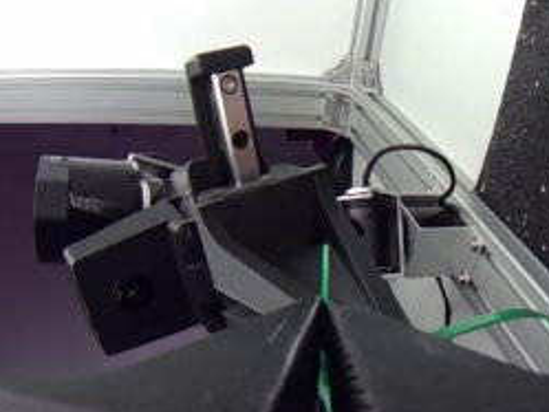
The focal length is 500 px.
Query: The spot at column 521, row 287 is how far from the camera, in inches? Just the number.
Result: 14.6
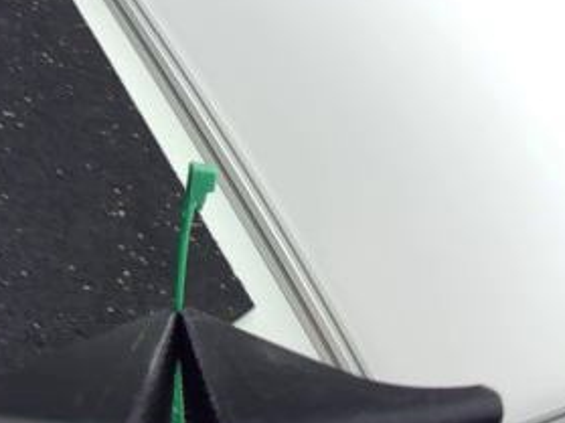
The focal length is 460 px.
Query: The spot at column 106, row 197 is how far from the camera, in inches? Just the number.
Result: 18.7
